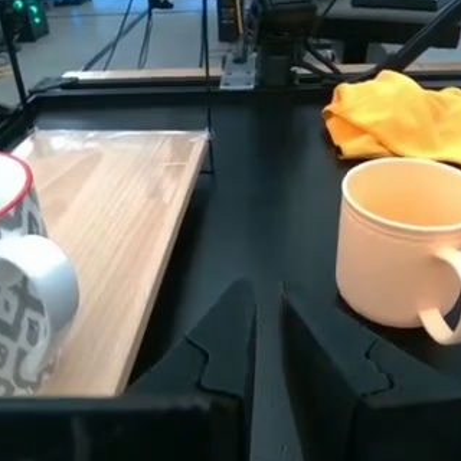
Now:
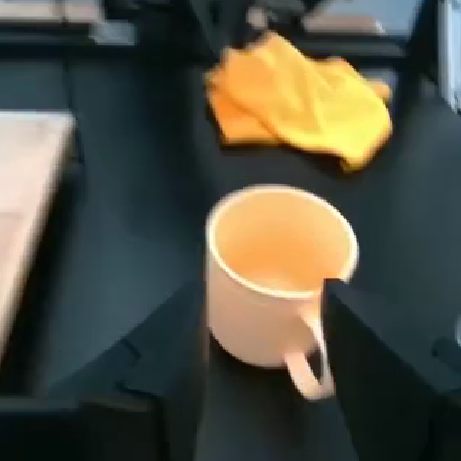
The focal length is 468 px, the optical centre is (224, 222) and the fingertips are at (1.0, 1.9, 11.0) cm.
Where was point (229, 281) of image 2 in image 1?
[362, 223]
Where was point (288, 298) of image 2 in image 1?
[426, 232]
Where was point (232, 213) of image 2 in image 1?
[361, 174]
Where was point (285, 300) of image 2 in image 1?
[422, 234]
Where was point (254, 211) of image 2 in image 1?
[382, 173]
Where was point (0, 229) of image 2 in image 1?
[153, 208]
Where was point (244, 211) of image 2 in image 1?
[372, 173]
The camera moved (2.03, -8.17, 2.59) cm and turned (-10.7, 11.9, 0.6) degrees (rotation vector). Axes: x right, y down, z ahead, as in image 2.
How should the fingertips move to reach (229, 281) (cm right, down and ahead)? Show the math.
Same point in image 1: (362, 223)
Lens distortion: small
Without the rotation = (362, 223) rotated by (10.7, -11.9, -0.6) degrees = (262, 135)
Shift in y = 135 - 281 = -146 px
Pixels from centre = 135 - 222 = -87 px
Depth = (focal length * move down - pixels from centre * move ahead) / shift = (468 * (-8.17) - (-87) * 2.59) / (-146) = (-3823.56 - (-225.33)) / (-146) = -3598.23 / (-146) = 24.6 cm
Right of the camera = (x - centre x) * depth / focal length = (229 - 224) * 24.6 / 468 = 0.3 cm
Down from the camera = (y - centre y) * depth / focal length = (281 - 222) * 24.6 / 468 = 3.1 cm
From the fingertips = (right, down, depth) - fingertips = (0.3, 3.1, 24.6) - (1.0, 1.9, 11.0) = (-0.7, 1.2, 13.6) cm
Between the fingers? no
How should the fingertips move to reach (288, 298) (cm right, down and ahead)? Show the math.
Same point in image 1: (426, 232)
Lens distortion: small
Without the rotation = (426, 232) rotated by (10.7, -11.9, -0.6) degrees = (320, 144)
Shift in y = 144 - 298 = -154 px
Pixels from centre = 144 - 222 = -78 px
Depth = (focal length * move down - pixels from centre * move ahead) / shift = (468 * (-8.17) - (-78) * 2.59) / (-154) = (-3823.56 - (-202.02)) / (-154) = -3621.54 / (-154) = 23.5 cm
Right of the camera = (x - centre x) * depth / focal length = (288 - 224) * 23.5 / 468 = 3.2 cm
Down from the camera = (y - centre y) * depth / focal length = (298 - 222) * 23.5 / 468 = 3.8 cm
From the fingertips = (right, down, depth) - fingertips = (3.2, 3.8, 23.5) - (1.0, 1.9, 11.0) = (2.2, 1.9, 12.5) cm
Between the fingers? no
